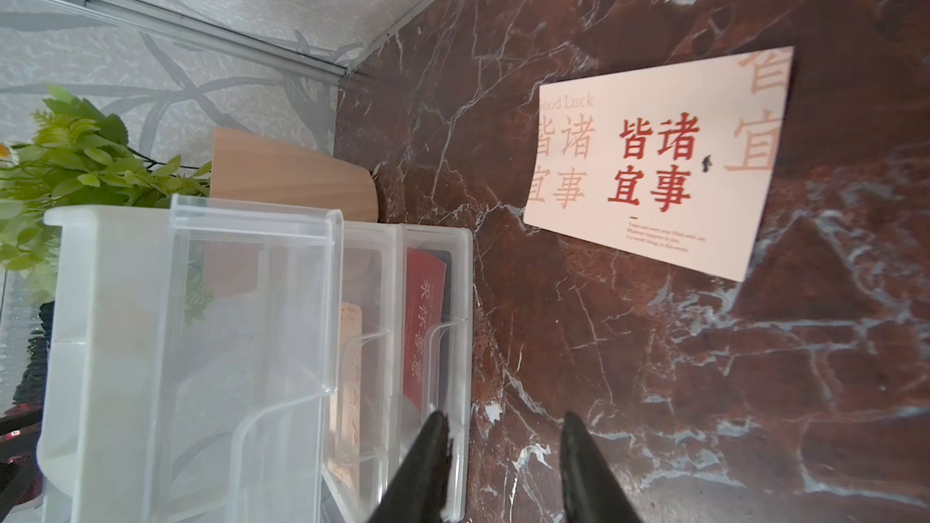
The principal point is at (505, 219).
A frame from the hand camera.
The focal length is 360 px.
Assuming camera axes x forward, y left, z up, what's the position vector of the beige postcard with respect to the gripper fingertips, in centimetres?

(9.8, -8.5, 9.0)

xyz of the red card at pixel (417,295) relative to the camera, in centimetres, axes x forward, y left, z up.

(30.1, 6.9, -5.8)

